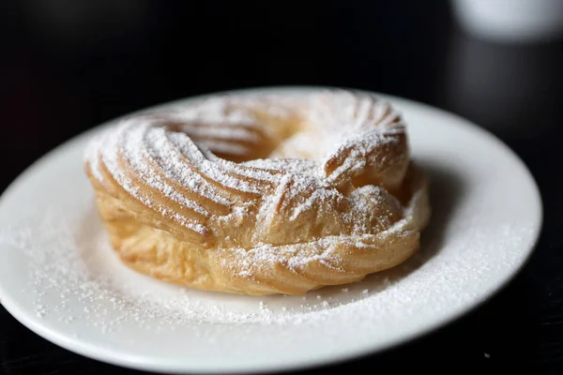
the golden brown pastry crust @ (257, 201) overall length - 9 centimeters
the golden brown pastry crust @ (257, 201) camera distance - 26 centimeters
